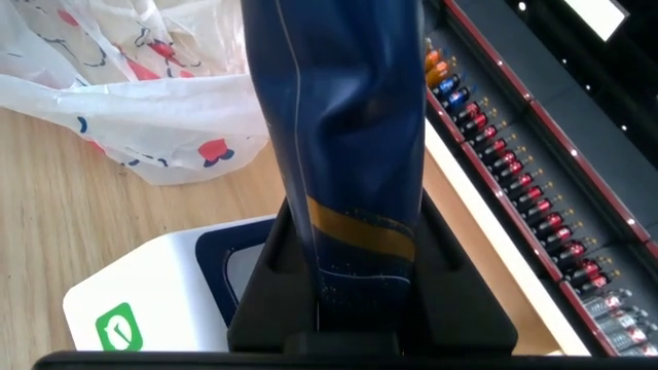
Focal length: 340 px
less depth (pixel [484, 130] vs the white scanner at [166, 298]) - the white scanner at [166, 298]
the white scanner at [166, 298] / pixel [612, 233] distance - 193.8 centimeters
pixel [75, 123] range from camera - 13.7 centimeters
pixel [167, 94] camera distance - 15.1 centimeters
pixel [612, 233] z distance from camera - 150.3 centimeters
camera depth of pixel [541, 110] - 165.1 centimeters
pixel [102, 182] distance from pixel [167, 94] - 7.2 centimeters
